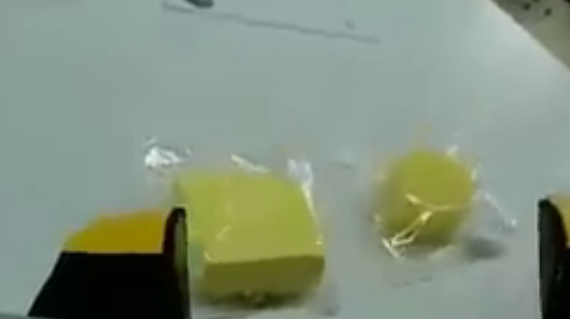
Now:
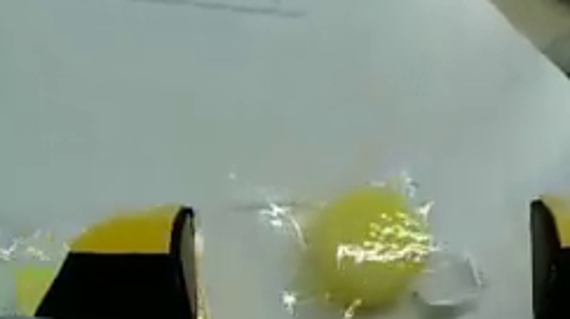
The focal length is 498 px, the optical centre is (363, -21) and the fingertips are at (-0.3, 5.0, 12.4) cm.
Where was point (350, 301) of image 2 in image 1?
[417, 230]
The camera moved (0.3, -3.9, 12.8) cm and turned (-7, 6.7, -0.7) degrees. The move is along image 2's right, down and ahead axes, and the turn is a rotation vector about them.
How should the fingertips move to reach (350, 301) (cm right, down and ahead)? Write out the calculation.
Match in image 1: (417, 230)
Lens distortion: too large to triangulate
Depth by eye ≈ 25.7 cm
Right of the camera ≈ -0.8 cm
Down from the camera ≈ 19.6 cm
Offset = (right, down, depth) - fingertips = (-0.8, 19.6, 25.7) - (-0.3, 5.0, 12.4) = (-0.5, 14.6, 13.3) cm
Would the fingertips close on that exact spot? no
